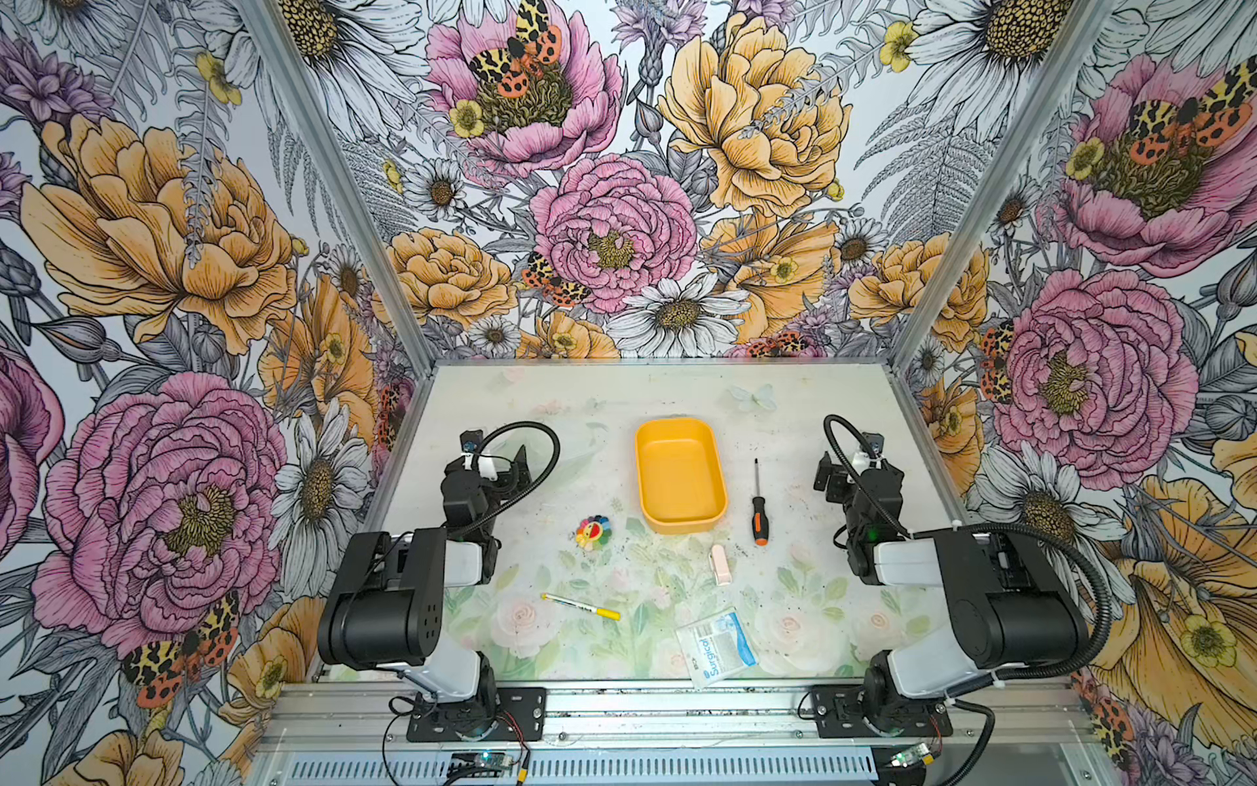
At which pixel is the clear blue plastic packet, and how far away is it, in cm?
(715, 646), 81.2 cm
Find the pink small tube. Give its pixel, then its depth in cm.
(720, 564), 88.1 cm
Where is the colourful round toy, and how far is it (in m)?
(593, 533), 0.930 m
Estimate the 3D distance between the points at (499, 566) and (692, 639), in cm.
36.7
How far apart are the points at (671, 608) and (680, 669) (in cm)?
9.6
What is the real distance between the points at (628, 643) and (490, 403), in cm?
62.0
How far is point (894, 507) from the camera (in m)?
0.716
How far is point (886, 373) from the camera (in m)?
1.246
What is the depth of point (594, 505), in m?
0.984
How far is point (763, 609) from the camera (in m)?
0.860
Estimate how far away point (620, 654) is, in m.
0.811
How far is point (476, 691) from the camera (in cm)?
64.4
